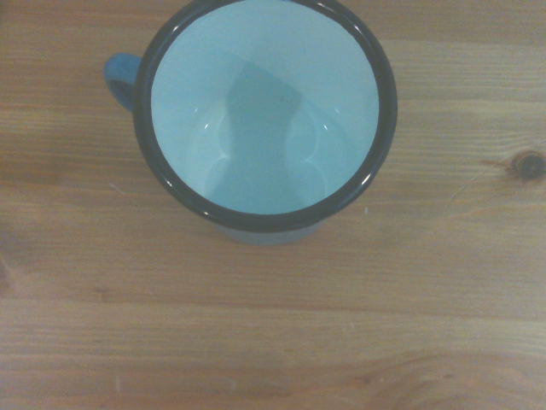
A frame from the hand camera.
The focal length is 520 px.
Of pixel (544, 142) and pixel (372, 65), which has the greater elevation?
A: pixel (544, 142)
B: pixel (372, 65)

B

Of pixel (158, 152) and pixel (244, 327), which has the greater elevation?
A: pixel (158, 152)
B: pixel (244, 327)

A

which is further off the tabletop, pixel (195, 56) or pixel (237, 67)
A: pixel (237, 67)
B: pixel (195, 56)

B

